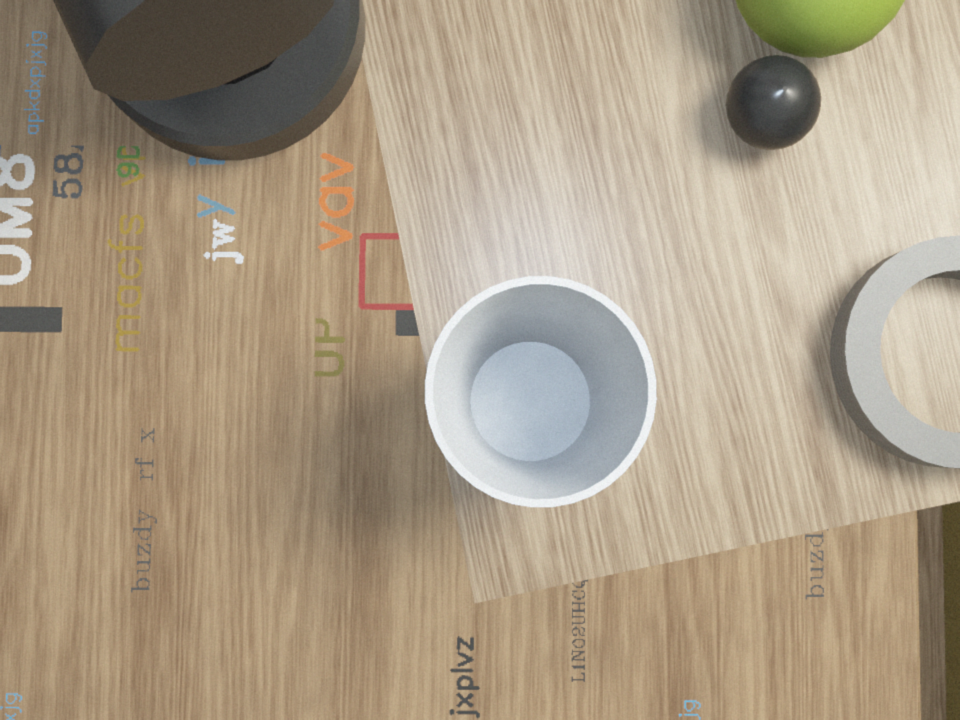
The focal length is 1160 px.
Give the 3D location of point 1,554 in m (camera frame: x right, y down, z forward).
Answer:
(-0.230, 0.093, 0.556)

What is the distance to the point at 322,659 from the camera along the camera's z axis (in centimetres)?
55.2

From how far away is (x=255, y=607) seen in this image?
0.55 metres

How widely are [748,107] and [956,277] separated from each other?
13.4 centimetres

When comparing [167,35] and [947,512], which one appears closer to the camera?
[167,35]

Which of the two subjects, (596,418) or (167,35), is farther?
(596,418)

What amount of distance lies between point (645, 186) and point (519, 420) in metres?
0.13

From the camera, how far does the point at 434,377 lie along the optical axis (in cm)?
45.4

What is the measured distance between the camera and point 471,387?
55.4 cm

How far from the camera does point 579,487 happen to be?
18.04 inches

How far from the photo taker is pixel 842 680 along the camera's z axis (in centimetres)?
55.0

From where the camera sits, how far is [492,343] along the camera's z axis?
1.757 ft

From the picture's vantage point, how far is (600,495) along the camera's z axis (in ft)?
1.83

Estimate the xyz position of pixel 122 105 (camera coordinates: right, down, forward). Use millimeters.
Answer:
(-166, -118, 538)

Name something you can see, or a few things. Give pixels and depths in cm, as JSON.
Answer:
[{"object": "cup", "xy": [540, 391], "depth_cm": 55.6}]

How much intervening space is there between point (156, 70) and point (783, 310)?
30.9 centimetres

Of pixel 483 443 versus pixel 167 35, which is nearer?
pixel 167 35

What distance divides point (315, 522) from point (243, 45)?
22.5 centimetres
